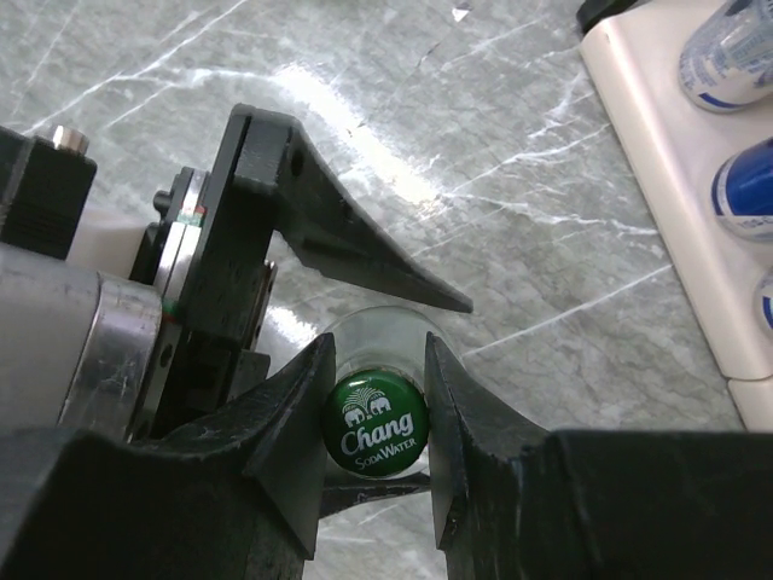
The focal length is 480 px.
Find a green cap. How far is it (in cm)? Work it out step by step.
Position in the image: (377, 417)
Edge pixels: (375, 370), (375, 476)
Span in the image = 476 - 370 = 106 px
Real span: about 2.7 cm
Distance = focal length * real span / span in the image = 480 * 2.7 / 106 = 12.2 cm
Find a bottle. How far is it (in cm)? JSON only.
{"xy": [726, 61], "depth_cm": 23.7}
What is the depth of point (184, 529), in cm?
5.6
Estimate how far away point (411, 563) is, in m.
0.319
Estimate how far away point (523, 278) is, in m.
0.311
